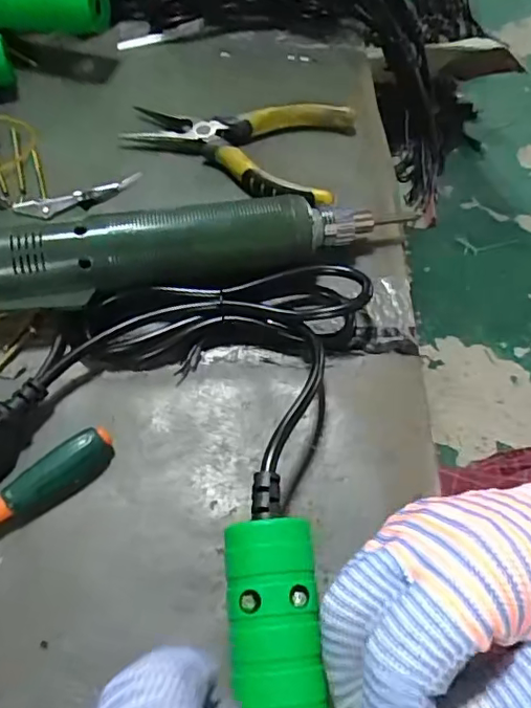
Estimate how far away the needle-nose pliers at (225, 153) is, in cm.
39.0
